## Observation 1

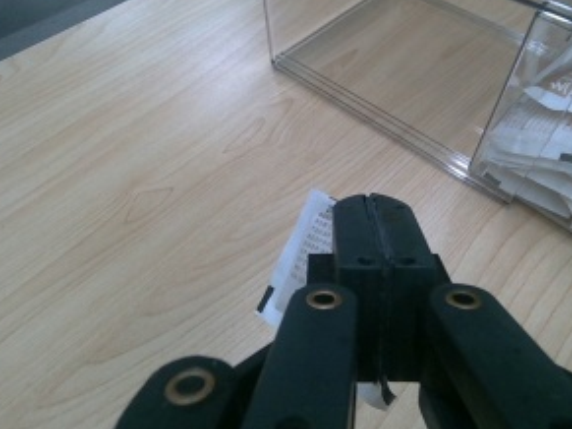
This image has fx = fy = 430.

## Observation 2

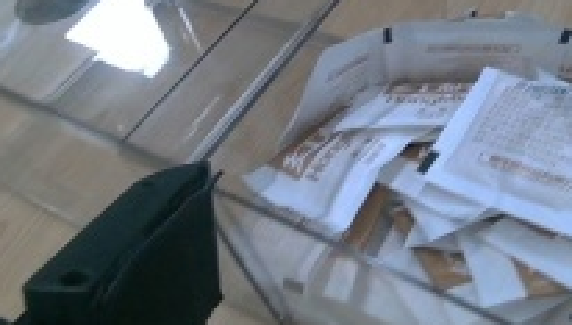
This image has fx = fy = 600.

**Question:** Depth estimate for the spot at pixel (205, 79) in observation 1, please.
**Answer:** 0.299 meters

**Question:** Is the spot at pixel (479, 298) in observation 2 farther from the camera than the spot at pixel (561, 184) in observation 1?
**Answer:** no

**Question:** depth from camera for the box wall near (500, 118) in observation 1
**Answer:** 0.212 meters

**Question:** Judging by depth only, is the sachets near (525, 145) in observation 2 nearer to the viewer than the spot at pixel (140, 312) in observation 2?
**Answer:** no

